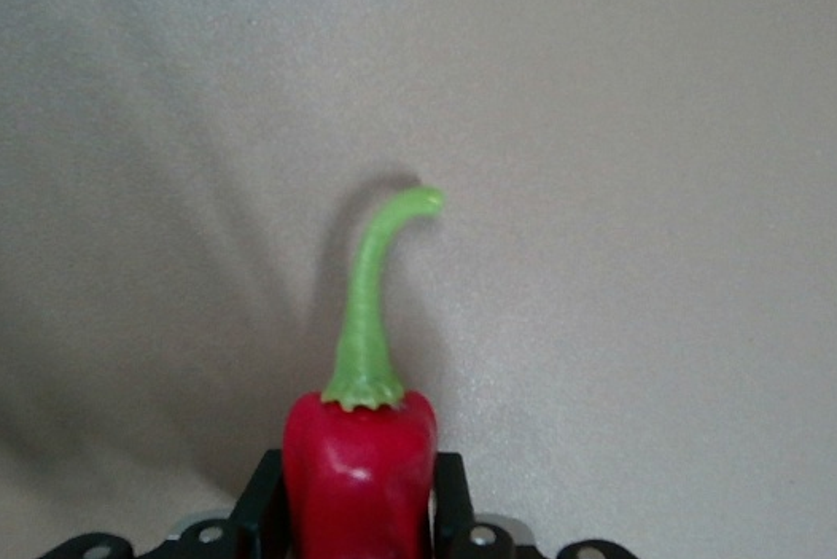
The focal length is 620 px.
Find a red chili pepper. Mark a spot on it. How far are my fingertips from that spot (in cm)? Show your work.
Where the fingertips would meet: pixel (364, 510), depth ≈ 16.4 cm
Red chili pepper: pixel (360, 438), depth ≈ 12.7 cm
Forward = object depth − fingertip depth = 12.7 − 16.4 = -3.7 cm
Right of the fingertips ≈ 0.2 cm
Down from the fingertips ≈ -2.9 cm
Distance = √(forward² + right² + down²) = √((-3.7)² + 0.2² + (-2.9)²) = 4.7 cm
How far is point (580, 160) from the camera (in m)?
0.158
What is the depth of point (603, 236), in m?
0.163
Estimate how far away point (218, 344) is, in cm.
14.8
